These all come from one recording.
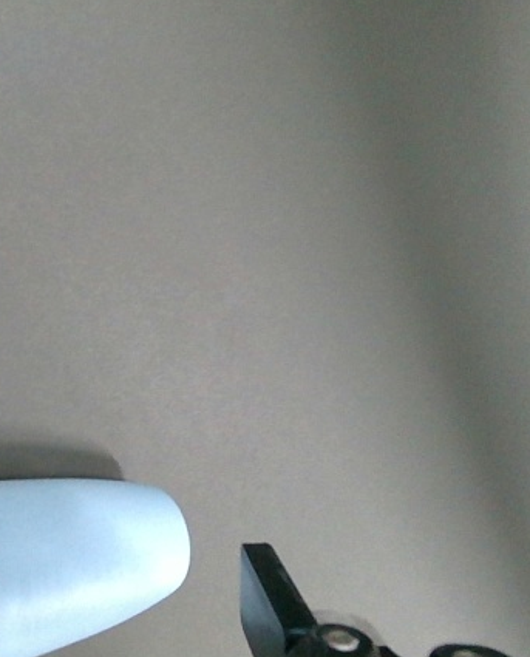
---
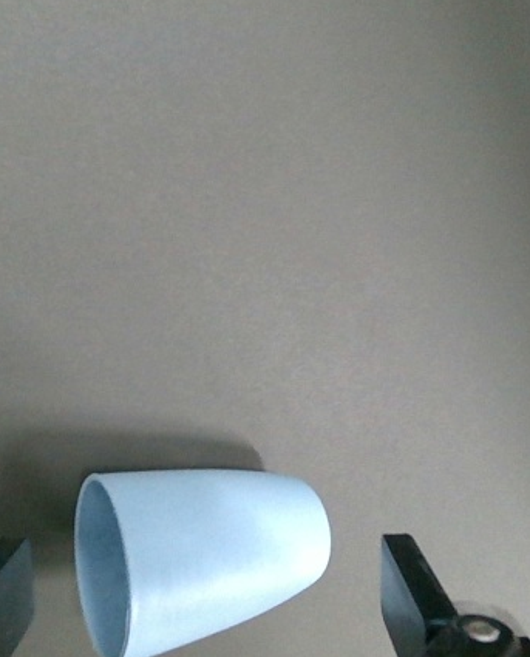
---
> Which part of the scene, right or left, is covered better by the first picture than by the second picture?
Right
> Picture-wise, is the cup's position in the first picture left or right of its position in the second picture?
Left
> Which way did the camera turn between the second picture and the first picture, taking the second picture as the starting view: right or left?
Right
